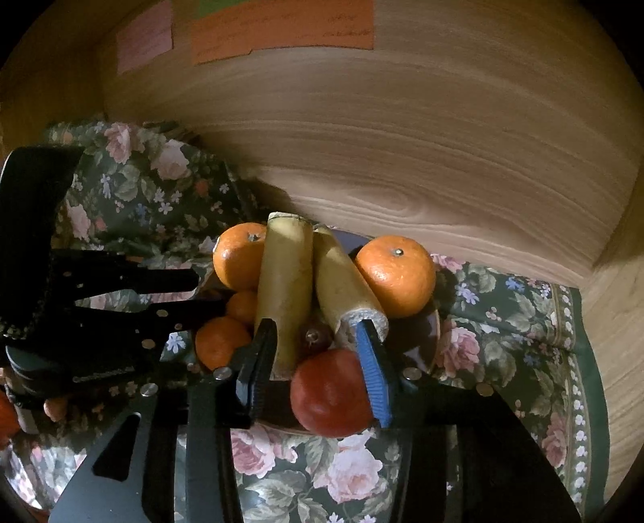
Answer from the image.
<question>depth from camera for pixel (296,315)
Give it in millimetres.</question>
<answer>145</answer>
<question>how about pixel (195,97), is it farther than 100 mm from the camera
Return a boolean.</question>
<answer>true</answer>
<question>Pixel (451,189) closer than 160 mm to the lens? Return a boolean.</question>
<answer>false</answer>
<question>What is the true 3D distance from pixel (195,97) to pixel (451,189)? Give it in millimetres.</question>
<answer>304</answer>
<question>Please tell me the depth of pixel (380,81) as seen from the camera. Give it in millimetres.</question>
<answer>162</answer>
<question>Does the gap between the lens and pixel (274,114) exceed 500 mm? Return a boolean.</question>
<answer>false</answer>
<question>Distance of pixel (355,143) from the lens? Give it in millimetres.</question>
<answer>212</answer>
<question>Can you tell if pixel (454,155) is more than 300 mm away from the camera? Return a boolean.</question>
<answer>false</answer>
